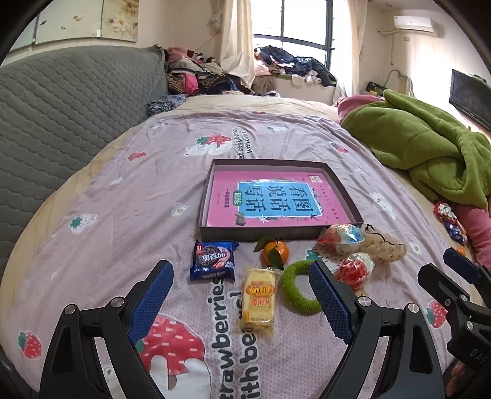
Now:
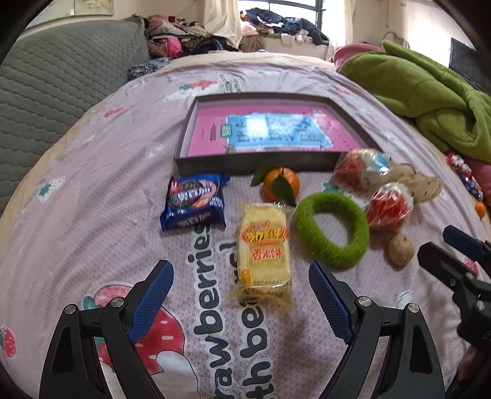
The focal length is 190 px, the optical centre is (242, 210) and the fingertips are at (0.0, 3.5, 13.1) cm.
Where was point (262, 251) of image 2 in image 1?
[257, 300]
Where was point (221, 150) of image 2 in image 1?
[233, 219]
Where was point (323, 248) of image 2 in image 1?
[296, 300]
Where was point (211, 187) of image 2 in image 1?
[226, 253]
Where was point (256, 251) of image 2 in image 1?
[254, 300]
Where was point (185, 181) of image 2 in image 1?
[207, 246]
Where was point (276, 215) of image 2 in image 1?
[268, 277]
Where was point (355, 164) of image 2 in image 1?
[332, 237]
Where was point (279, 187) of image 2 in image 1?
[273, 257]
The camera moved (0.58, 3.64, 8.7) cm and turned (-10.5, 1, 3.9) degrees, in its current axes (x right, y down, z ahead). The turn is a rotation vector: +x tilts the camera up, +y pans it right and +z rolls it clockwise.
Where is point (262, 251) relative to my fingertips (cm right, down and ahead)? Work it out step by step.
Same point in image 1: (257, 300)
Lens distortion: small
Corrected for the turn = (257, 300) rotated by (10.5, -1, -3.9) degrees = (257, 259)
Disparity in y = 259 - 251 = 8 px, too small to triangulate
Depth: about 13.7 cm
Right of the camera = (x - centre x) * depth / focal length = (262 - 242) * 13.7 / 190 = 1.4 cm
Down from the camera = (y - centre y) * depth / focal length = (251 - 210) * 13.7 / 190 = 3.0 cm
Offset = (right, down, depth) - fingertips = (1.4, 3.0, 13.7) - (0.0, 3.5, 13.1) = (1.4, -0.5, 0.6) cm
Between the fingers? maybe
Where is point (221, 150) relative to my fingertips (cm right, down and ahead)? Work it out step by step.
Same point in image 1: (233, 219)
Lens distortion: small
Corrected for the turn = (233, 219) rotated by (10.5, -1, -3.9) degrees = (229, 185)
Disparity in y = 185 - 150 = 35 px
Pixels from centre = 185 - 210 = -25 px
Depth = (focal length * move down - pixels from centre * move ahead) / disparity = (190 * 3.64 - (-25) * 8.7) / 35 = (691.6 - (-217.5)) / 35 = 909.1 / 35 = 26.0 cm
Right of the camera: about -3.0 cm
Down from the camera: about -8.5 cm
Offset = (right, down, depth) - fingertips = (-3.0, -8.5, 26.0) - (0.0, 3.5, 13.1) = (-3.0, -12.0, 12.9) cm
Between the fingers? no
